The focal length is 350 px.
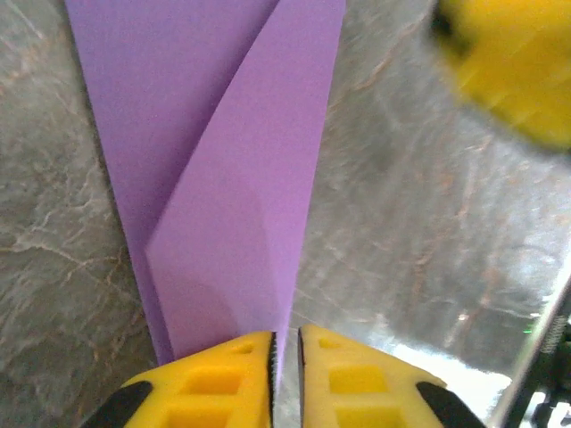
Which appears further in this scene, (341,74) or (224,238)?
(341,74)

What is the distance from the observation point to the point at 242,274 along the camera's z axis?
0.101 meters

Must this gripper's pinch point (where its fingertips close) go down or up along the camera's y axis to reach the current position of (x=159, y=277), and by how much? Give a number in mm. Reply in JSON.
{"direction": "up", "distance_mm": 19}

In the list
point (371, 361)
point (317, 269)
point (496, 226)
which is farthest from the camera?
point (496, 226)

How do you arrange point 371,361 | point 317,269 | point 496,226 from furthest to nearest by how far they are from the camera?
1. point 496,226
2. point 317,269
3. point 371,361

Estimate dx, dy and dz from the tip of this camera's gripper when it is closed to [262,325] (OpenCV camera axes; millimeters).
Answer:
(-7, -1, 14)

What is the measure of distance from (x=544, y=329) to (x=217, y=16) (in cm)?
34.2

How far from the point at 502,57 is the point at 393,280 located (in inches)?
3.84

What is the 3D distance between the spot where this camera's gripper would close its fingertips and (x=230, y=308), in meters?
0.018

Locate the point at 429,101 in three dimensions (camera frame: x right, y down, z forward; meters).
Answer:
(0.071, -0.054, 0.166)

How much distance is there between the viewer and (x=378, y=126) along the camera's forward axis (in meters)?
0.145

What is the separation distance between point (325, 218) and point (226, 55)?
0.065m

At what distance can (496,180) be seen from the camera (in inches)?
8.53

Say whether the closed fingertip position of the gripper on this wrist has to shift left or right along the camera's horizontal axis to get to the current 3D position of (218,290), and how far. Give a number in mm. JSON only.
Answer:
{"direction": "left", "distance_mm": 18}

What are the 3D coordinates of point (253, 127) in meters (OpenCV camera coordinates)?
(-0.008, -0.026, 0.102)

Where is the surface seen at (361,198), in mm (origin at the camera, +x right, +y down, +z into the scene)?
(33, -7, 142)

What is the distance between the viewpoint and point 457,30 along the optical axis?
9.7cm

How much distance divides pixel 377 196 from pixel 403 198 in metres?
0.019

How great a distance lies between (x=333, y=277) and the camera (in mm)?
135

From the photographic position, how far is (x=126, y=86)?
0.084 meters

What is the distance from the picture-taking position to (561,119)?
107mm

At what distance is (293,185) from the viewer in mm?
112

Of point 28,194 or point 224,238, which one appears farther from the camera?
point 224,238

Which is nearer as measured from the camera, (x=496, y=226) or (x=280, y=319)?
(x=280, y=319)

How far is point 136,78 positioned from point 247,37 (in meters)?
0.035

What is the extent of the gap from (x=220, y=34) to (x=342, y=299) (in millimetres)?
102

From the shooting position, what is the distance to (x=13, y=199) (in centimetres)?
7.5
